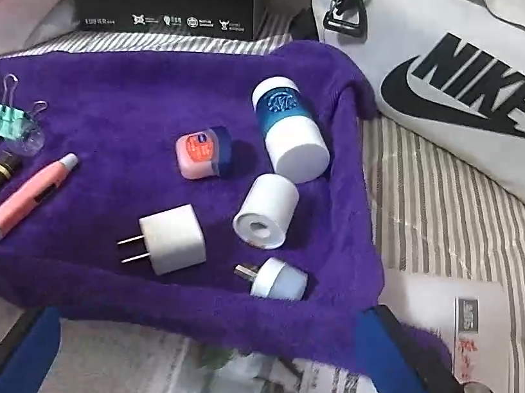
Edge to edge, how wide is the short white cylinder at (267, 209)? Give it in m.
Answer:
0.027 m
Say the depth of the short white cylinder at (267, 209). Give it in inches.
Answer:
8.1 in
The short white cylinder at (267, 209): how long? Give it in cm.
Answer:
4.1 cm
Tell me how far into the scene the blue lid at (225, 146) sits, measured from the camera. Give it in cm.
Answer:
24.9 cm
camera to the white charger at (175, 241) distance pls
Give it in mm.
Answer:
199 mm
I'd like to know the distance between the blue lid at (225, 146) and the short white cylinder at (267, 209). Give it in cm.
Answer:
6.2 cm
